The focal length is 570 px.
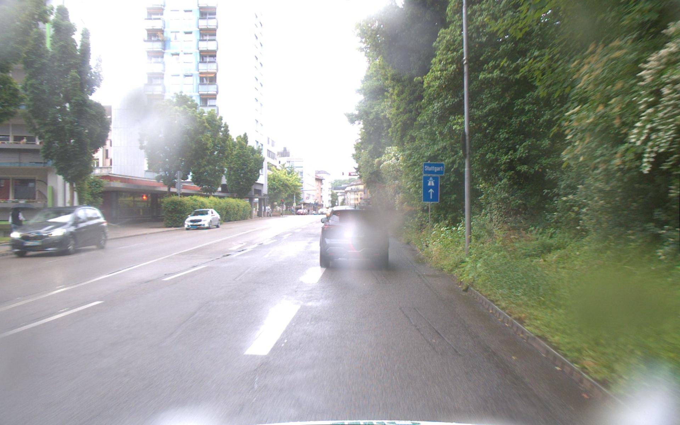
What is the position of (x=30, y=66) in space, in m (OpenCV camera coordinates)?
(-13.82, -5.96, 25.07)

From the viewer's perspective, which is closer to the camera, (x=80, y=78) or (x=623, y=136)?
(x=623, y=136)

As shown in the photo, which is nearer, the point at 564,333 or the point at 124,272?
the point at 564,333

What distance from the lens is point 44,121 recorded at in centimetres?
2514

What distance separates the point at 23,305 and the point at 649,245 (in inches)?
375

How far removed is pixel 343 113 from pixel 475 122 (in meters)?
27.6

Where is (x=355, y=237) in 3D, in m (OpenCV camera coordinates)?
(0.24, 0.66, 14.06)

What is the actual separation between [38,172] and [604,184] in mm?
29373

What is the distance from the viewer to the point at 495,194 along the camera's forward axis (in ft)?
44.0

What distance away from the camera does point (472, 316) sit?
8.31 metres

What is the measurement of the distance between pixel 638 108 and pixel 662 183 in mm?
1857

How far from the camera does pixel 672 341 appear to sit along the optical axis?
14.4 ft

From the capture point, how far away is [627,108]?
7.29 m

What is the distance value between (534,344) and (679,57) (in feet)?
11.5

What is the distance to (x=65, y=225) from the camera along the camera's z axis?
1964 centimetres

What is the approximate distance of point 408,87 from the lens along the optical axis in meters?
24.0

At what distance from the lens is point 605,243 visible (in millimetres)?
9152

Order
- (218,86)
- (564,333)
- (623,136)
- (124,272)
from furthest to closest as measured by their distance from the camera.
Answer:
1. (218,86)
2. (124,272)
3. (623,136)
4. (564,333)

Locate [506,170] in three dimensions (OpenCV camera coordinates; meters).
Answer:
(4.02, -0.92, 14.25)

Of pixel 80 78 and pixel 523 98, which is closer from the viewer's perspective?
pixel 523 98

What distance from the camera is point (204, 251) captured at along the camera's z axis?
19372 millimetres

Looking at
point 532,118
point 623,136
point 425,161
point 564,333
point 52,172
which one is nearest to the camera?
point 564,333

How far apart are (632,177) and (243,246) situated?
52.9 ft
